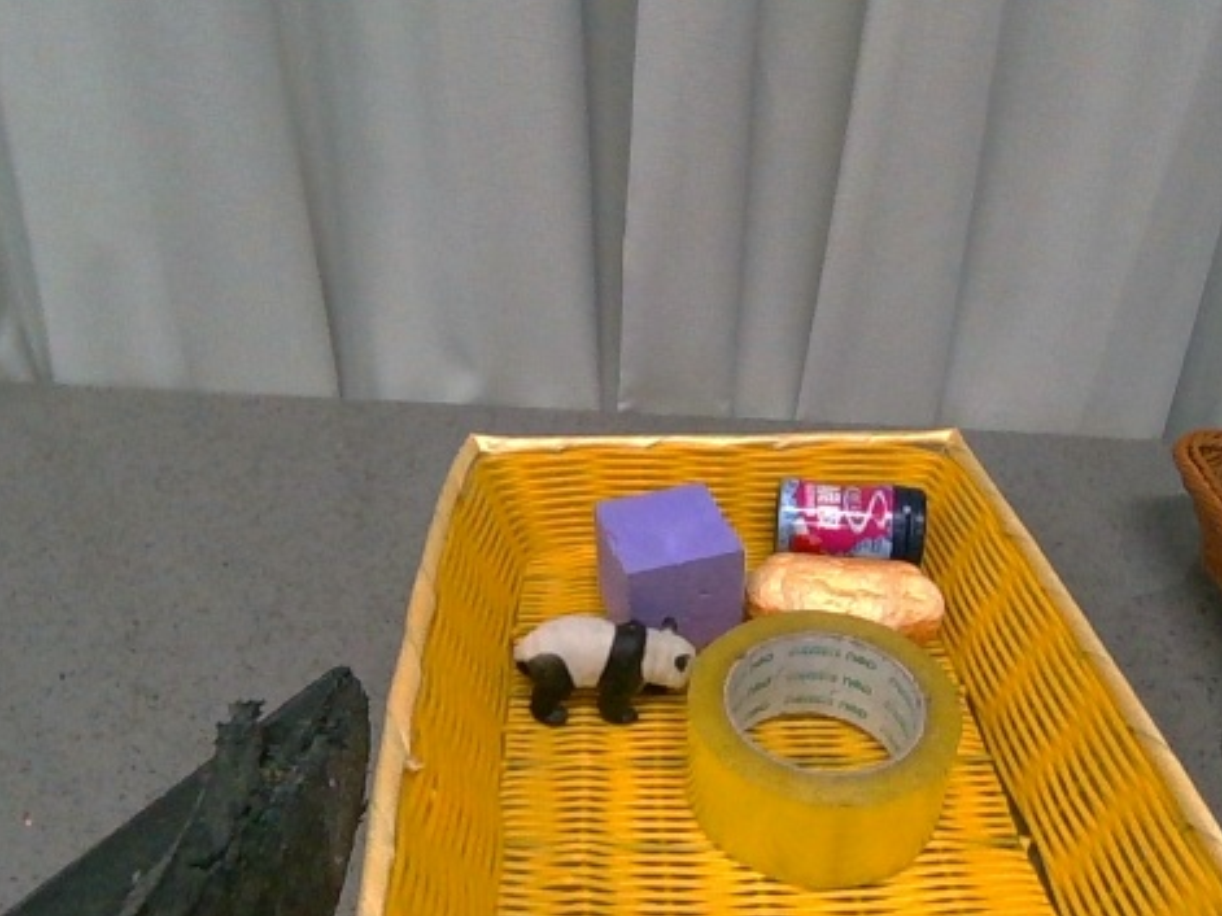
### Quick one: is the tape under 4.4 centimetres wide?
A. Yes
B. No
B. No

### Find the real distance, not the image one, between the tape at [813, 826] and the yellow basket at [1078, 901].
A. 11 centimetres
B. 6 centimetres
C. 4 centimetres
A. 11 centimetres

